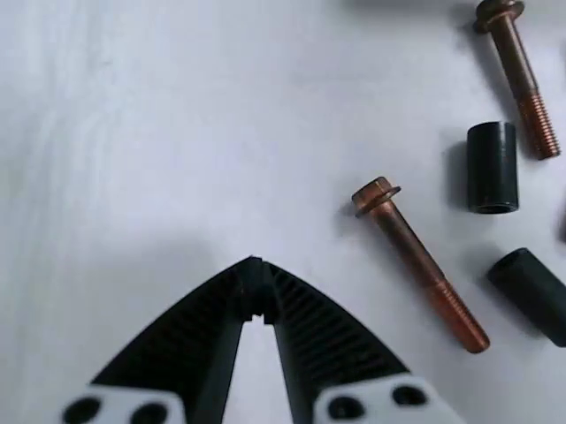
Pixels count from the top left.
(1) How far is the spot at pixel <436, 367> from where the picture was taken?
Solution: 0.151 m
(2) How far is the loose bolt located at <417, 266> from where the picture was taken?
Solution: 0.151 m
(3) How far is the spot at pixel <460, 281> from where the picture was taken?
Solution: 0.158 m
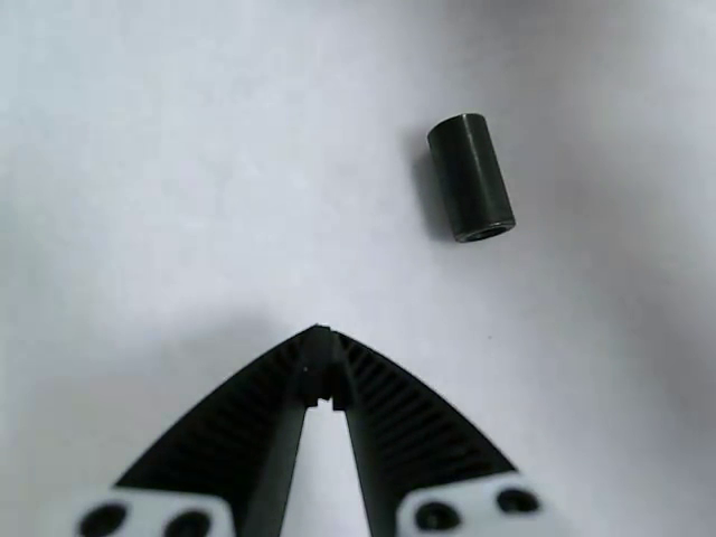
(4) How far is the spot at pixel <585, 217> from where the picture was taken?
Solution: 0.155 m
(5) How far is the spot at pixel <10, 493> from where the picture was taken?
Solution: 0.148 m
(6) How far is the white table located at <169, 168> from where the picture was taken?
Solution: 0.165 m
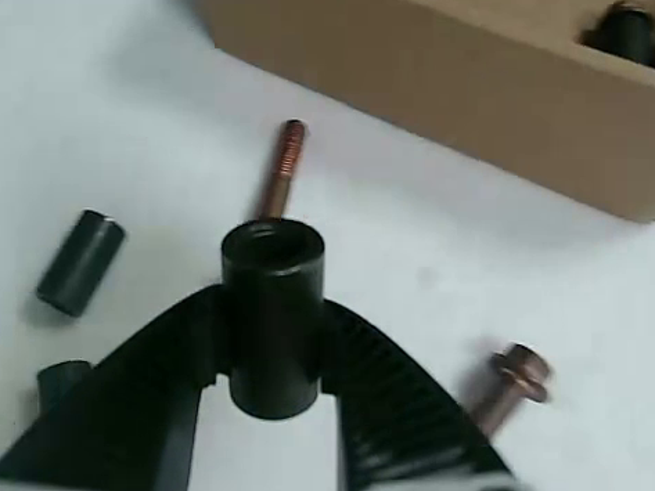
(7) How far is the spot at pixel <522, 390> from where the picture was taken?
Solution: 0.195 m
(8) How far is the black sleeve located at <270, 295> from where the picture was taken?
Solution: 0.111 m
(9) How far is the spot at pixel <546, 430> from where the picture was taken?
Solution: 0.202 m
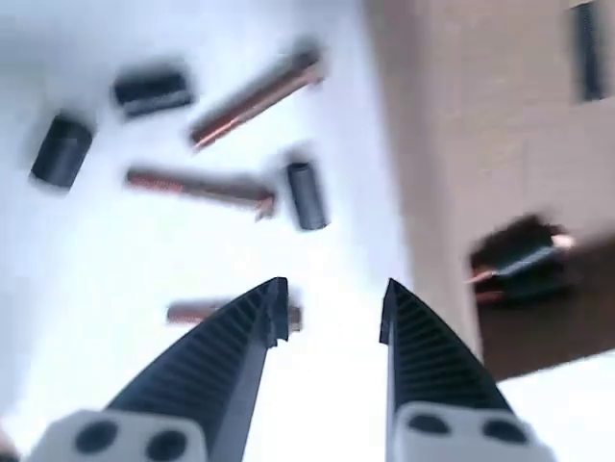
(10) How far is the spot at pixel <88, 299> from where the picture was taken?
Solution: 0.227 m
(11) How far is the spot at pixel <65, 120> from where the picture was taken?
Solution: 0.192 m
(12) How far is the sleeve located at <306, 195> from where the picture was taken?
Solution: 0.215 m
